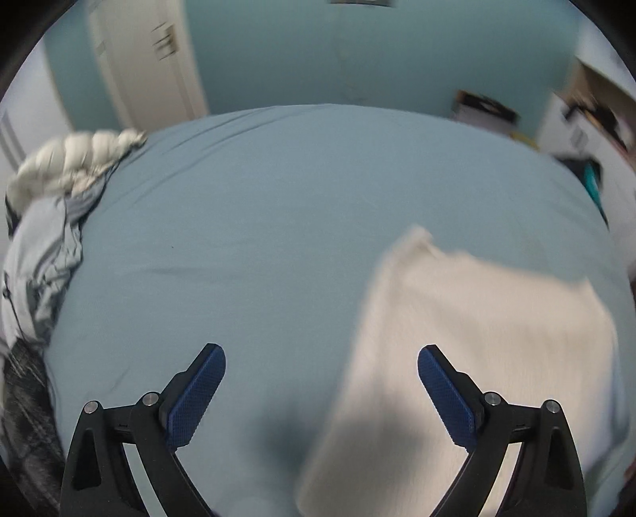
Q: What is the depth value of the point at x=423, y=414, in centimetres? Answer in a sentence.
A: The point at x=423, y=414 lies at roughly 21.5 centimetres from the camera.
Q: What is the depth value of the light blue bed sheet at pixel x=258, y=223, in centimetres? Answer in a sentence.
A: The light blue bed sheet at pixel x=258, y=223 lies at roughly 37.1 centimetres from the camera.
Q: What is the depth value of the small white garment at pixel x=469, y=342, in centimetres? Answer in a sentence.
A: The small white garment at pixel x=469, y=342 lies at roughly 24.3 centimetres from the camera.
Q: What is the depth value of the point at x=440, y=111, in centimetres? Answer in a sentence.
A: The point at x=440, y=111 lies at roughly 120.8 centimetres from the camera.
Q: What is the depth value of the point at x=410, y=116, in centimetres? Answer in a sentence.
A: The point at x=410, y=116 lies at roughly 58.0 centimetres from the camera.
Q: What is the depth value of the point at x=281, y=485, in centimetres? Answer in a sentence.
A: The point at x=281, y=485 lies at roughly 19.4 centimetres from the camera.
